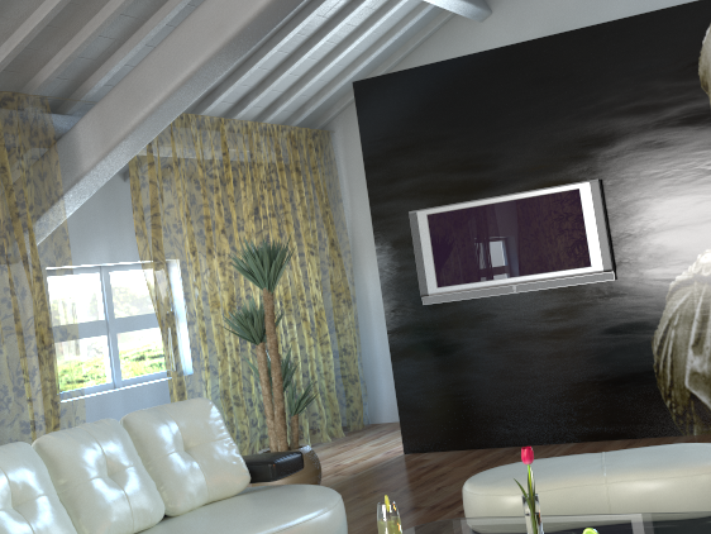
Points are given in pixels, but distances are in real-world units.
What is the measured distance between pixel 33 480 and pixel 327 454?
182 inches

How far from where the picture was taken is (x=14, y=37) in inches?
247

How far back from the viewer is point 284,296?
20920 mm

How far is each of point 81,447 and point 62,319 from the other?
8.22 meters

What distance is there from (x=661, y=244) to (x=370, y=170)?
2.08 metres

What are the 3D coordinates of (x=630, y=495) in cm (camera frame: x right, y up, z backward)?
(101, -83, -414)

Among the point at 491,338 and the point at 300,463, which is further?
the point at 491,338

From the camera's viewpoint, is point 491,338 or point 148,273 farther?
point 148,273

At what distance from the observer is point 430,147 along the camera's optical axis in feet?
24.8

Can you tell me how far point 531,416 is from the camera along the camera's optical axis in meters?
7.32

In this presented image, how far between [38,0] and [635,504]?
13.5 ft

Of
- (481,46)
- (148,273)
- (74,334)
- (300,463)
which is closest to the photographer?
(300,463)

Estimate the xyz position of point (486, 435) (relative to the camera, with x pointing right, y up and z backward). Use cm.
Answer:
(87, -111, -748)

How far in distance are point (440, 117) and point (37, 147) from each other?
5462 mm

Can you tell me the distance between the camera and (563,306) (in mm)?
7182

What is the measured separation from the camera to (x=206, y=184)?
14.8 metres

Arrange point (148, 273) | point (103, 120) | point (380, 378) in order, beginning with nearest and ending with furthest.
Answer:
1. point (103, 120)
2. point (380, 378)
3. point (148, 273)

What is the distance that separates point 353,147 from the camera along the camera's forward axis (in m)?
9.75

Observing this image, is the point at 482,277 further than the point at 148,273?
No

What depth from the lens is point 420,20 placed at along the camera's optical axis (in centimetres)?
911

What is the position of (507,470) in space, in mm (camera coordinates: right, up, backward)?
(605, -801, -4494)

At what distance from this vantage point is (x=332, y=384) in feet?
67.5

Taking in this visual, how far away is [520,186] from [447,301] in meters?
0.92
